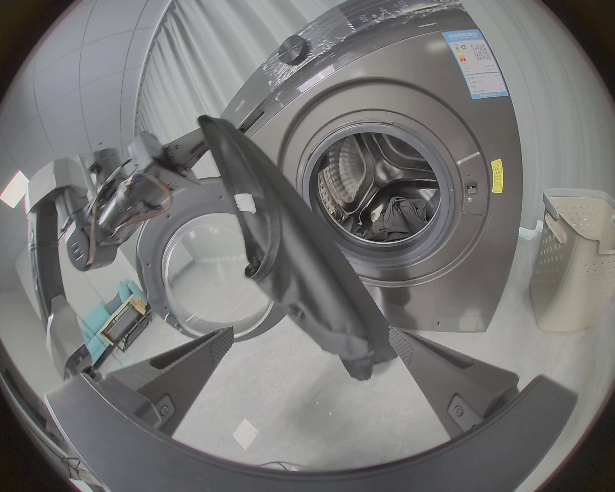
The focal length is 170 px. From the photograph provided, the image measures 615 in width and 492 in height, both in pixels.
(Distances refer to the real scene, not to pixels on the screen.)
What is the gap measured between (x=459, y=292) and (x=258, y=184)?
487 millimetres

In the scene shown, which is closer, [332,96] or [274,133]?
[332,96]

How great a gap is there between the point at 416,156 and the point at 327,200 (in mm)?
380

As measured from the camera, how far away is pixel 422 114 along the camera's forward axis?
187 millimetres

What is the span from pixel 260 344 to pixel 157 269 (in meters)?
0.634

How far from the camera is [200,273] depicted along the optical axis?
1.195ft

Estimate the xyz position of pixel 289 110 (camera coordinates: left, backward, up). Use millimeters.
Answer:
(39, -280, 275)

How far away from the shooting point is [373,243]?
468mm

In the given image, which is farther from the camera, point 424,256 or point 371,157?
point 371,157

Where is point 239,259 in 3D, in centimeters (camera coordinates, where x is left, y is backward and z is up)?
(17.0, -39.6, -3.5)

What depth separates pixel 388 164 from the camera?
49.9 cm

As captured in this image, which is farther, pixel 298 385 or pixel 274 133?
pixel 298 385

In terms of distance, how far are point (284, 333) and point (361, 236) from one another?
60.1 cm

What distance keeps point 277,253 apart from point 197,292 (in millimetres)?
315

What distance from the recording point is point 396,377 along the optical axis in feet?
1.288

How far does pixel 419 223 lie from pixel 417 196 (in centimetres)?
14.3

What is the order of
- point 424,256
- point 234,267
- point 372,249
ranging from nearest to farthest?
point 424,256 < point 234,267 < point 372,249

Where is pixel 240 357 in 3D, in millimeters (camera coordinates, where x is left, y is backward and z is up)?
(344, -716, -571)

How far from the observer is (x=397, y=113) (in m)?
0.209

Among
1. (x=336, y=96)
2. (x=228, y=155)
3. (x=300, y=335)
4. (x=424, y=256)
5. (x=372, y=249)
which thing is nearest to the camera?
(x=228, y=155)

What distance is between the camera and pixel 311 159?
33.4 cm

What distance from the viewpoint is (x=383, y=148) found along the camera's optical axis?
1.572 feet

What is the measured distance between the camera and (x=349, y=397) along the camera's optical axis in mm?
402
